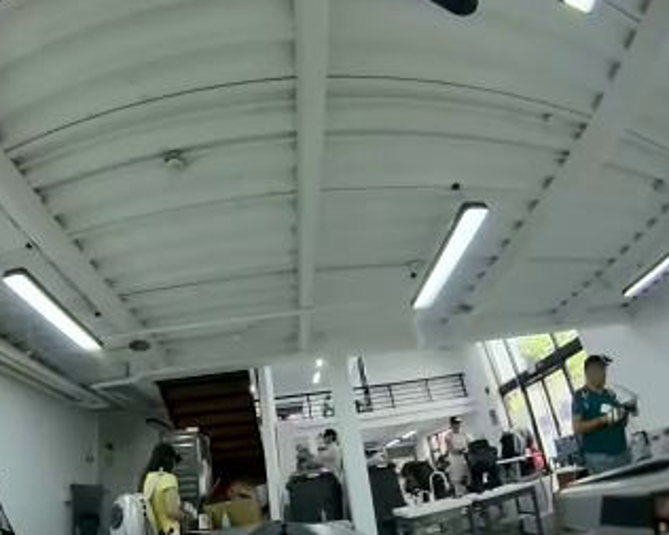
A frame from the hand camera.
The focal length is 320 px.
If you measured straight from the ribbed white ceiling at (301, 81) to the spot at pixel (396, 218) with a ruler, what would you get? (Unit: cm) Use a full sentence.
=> Taking depth into account, the ribbed white ceiling at (301, 81) and the spot at pixel (396, 218) are 132 cm apart.
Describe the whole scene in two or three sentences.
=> This is a wide, tilted view of a bright indoor workspace, with a white ribbed ceiling and long lights filling most of the picture. Along the bottom, several people are standing among tables, bags and equipment. There are tall windows on the right and an upper level with a dark railing at the back.
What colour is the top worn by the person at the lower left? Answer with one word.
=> Yellow
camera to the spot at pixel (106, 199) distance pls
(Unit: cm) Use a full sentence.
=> From the viewpoint of this photo, the spot at pixel (106, 199) is 177 cm away.
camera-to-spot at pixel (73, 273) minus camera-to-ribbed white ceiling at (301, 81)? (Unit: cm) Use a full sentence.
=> With the ribbed white ceiling at (301, 81) set to zero depth, the spot at pixel (73, 273) sits at 44 cm.
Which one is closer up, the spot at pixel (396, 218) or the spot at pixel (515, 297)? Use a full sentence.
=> For the spot at pixel (396, 218) versus the spot at pixel (515, 297), closer to the camera is the spot at pixel (396, 218).
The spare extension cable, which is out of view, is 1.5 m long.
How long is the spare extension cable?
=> The spare extension cable is 1.5 m long.
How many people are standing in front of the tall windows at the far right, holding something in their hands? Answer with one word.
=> One
